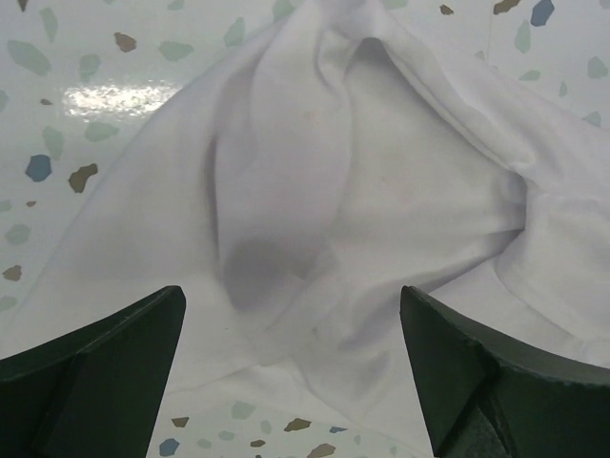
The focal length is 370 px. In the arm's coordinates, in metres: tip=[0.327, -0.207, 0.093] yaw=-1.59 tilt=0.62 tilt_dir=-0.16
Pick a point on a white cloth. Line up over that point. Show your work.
White cloth: at (350, 161)
Spot straight below the gripper: (282, 243)
Error right in the picture ≈ 0.040 m
Error up in the picture ≈ 0.049 m
Picture right, in the arm's axes = (cos(yaw), sin(yaw)) = (cos(-1.59), sin(-1.59)) = (-0.019, -1.000)
Picture up, in the arm's axes = (-sin(yaw), cos(yaw)) = (1.000, -0.019)
Move = error right * picture right + error up * picture up = 0.040 * (-0.019, -1.000) + 0.049 * (1.000, -0.019) = (0.048, -0.041) m
Target = tip + move = (0.327, -0.207) + (0.048, -0.041) = (0.375, -0.248) m
Length of the move = sqrt(0.048^2 + (-0.041)^2) = 0.063 m
Lined up to begin with (within 0.02 m)? 0.063 >= 0.02, so no
